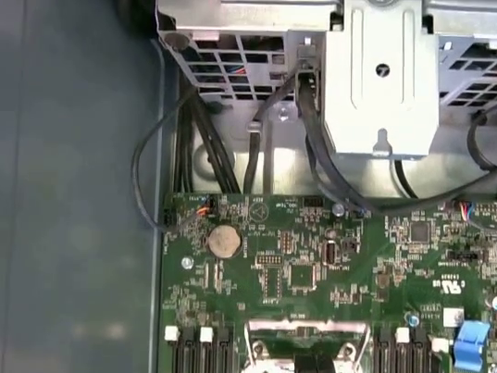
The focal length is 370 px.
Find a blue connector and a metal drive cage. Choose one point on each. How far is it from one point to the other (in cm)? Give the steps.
Blue connector: pixel (470, 344), depth ≈ 22.5 cm
Metal drive cage: pixel (378, 76), depth ≈ 15.3 cm
Difference in the image plane ≈ 15.6 cm
Depth difference = 22.5 - 15.3 = 7.2 cm
Distance = √(difference in the image plane² + depth difference²) = √(15.6² + 7.2²) = 17.2 cm
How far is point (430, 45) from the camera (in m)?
0.15
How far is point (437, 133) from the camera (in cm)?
25.0
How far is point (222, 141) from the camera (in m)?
0.25
